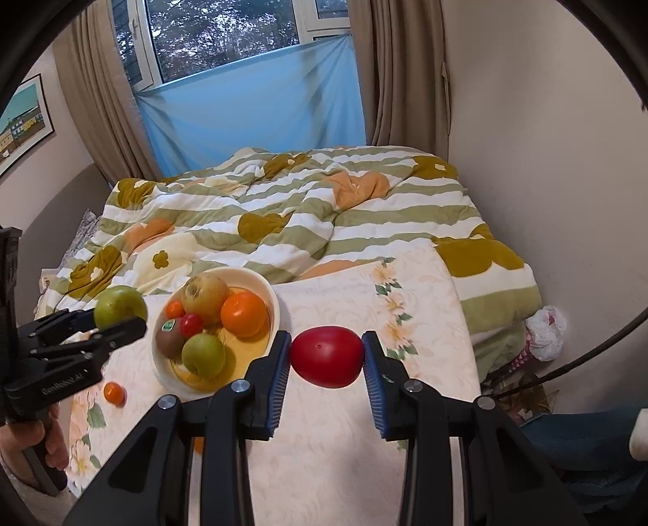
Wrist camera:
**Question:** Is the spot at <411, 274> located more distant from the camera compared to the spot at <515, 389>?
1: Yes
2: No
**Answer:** 2

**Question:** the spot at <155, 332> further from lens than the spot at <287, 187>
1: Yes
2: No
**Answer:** 2

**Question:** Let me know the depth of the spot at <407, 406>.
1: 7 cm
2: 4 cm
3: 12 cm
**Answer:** 1

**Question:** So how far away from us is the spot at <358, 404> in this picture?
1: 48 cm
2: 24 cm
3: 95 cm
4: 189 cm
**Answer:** 2

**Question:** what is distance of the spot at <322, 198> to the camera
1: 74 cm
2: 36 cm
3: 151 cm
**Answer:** 1

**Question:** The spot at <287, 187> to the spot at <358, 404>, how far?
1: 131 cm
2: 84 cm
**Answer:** 2

